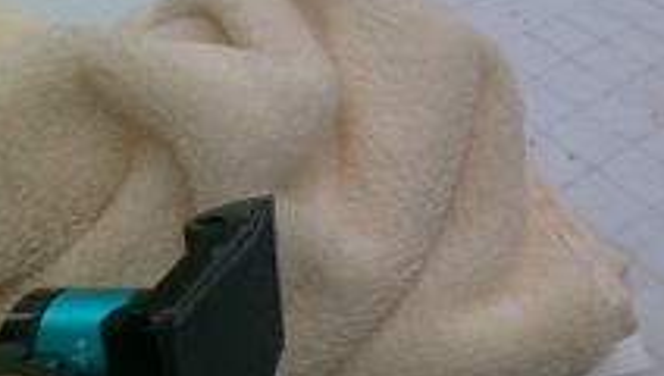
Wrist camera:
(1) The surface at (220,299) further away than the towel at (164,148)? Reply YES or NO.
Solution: NO
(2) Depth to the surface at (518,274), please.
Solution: 15.4 cm
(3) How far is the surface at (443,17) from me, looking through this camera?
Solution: 16.7 cm
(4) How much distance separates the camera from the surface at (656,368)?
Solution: 15.6 cm
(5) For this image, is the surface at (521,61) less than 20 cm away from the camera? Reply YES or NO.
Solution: NO
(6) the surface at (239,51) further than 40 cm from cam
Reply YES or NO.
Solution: NO
